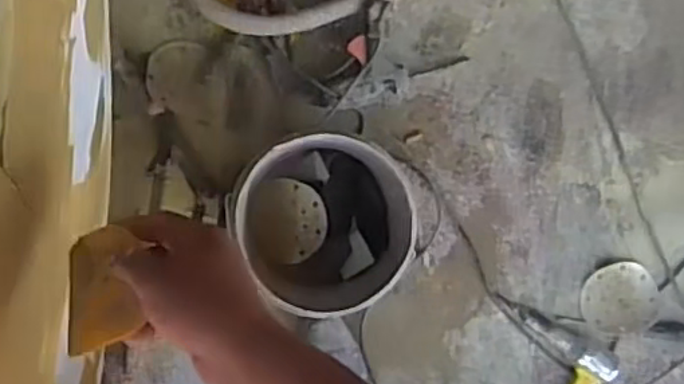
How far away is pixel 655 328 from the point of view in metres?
1.382

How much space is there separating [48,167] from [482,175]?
0.898 metres

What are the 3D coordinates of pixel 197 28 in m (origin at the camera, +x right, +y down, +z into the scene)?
(-0.239, -0.270, 1.299)

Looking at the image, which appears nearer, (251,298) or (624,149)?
(251,298)

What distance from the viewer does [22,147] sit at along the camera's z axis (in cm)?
54.8

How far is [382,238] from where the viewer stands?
3.996 feet

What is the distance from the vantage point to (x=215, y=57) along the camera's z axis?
129.9cm

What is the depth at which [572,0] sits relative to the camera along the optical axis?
137.1 centimetres

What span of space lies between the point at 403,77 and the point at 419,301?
38.8 centimetres

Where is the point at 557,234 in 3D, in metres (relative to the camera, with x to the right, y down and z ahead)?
(0.381, 0.075, 1.379)

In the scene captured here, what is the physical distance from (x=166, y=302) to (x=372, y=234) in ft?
2.439

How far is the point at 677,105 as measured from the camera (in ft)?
4.493

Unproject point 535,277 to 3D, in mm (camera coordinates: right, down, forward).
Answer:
(343, 151, 1374)

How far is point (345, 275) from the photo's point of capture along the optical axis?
124.8 cm

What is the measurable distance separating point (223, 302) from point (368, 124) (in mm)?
858

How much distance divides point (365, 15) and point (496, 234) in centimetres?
44.0

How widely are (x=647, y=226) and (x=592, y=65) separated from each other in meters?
0.303

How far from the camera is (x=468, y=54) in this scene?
1.363 metres

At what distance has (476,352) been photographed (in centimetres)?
137.1

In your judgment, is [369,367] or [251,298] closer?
[251,298]

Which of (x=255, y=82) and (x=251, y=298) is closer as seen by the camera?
(x=251, y=298)
